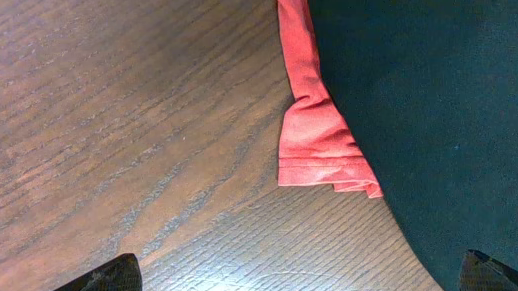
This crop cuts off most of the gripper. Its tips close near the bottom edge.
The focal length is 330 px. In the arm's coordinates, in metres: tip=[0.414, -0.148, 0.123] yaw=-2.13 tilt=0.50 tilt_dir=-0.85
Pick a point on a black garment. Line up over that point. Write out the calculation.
Black garment: at (472, 65)
Where the gripper would land: (269, 220)
Error right in the image ~ 0.149 m
Error up in the image ~ 0.112 m
Image right, in the arm's axes = (cos(yaw), sin(yaw)) = (cos(-2.13), sin(-2.13)) = (-0.531, -0.848)
Image up, in the arm's axes = (-sin(yaw), cos(yaw)) = (0.848, -0.531)
Move = error right * image right + error up * image up = 0.149 * (-0.531, -0.848) + 0.112 * (0.848, -0.531) = (0.016, -0.186) m
Target = tip + move = (0.414, -0.148) + (0.016, -0.186) = (0.430, -0.334) m
Distance to move = sqrt(0.016**2 + (-0.186)**2) = 0.187 m
Already lined up (within 0.02 m)? 0.187 >= 0.02, so no
